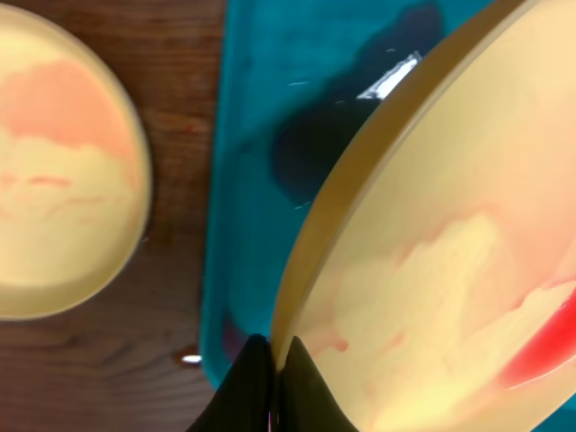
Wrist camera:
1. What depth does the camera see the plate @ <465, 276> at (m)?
0.130 meters
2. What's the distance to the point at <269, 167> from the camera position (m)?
0.249 meters
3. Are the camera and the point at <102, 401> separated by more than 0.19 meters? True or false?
true
